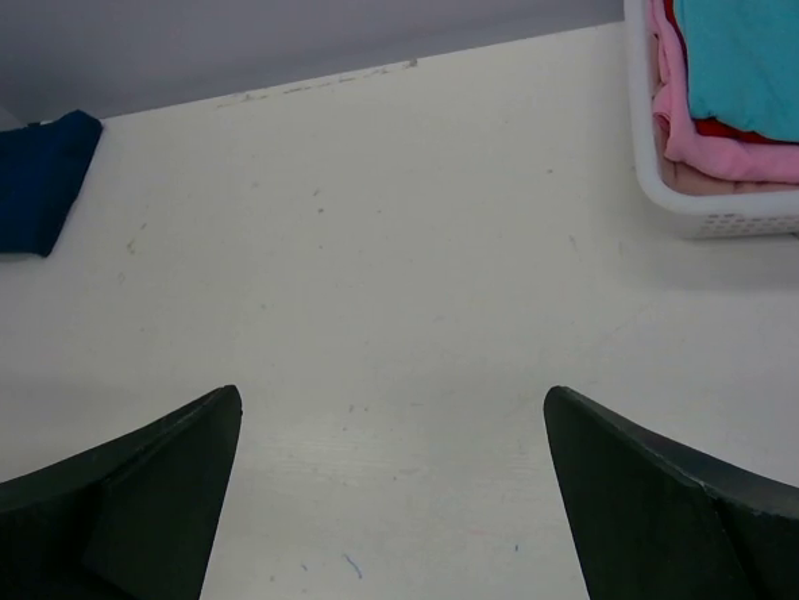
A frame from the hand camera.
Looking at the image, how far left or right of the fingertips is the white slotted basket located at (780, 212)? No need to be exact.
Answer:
27 cm to the right
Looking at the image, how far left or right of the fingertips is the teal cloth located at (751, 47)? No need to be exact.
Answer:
27 cm to the right
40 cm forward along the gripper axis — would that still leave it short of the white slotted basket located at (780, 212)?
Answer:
No
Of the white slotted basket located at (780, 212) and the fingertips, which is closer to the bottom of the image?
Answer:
The fingertips
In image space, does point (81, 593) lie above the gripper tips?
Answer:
No
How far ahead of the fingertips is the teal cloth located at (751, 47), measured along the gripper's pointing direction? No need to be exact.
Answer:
Roughly 35 cm
